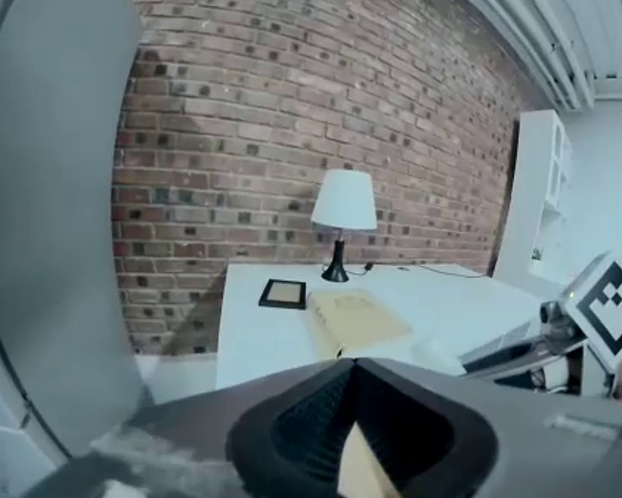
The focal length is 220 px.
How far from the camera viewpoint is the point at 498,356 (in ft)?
0.574

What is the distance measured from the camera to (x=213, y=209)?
27.95 inches

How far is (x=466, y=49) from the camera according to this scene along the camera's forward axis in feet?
2.614

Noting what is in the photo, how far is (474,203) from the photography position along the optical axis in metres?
1.097

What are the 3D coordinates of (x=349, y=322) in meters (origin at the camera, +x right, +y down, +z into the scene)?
(0.070, 0.140, 0.403)

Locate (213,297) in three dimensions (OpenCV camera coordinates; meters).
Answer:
(-0.354, 0.176, 0.783)

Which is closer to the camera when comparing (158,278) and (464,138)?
(158,278)

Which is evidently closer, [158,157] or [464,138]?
[158,157]

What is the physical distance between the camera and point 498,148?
1057 millimetres

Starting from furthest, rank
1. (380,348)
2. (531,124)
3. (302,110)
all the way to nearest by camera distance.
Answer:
(531,124), (302,110), (380,348)

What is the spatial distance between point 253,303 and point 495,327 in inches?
25.42

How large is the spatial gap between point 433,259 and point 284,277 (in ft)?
2.745

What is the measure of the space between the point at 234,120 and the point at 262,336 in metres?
0.643

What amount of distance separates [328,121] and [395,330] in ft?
2.357

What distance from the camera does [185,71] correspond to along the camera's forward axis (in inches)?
21.90

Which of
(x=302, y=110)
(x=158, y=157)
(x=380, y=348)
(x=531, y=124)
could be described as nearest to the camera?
(x=380, y=348)

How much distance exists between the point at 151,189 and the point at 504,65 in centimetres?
212.3

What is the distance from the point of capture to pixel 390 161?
85.7cm

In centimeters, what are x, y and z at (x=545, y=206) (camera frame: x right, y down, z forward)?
(167.0, -30.4, 106.4)

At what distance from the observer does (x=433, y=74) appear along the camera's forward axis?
0.794 m

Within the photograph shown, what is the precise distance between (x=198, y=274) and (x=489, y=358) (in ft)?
2.657

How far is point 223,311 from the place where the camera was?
477 mm

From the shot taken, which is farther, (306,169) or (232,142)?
(306,169)
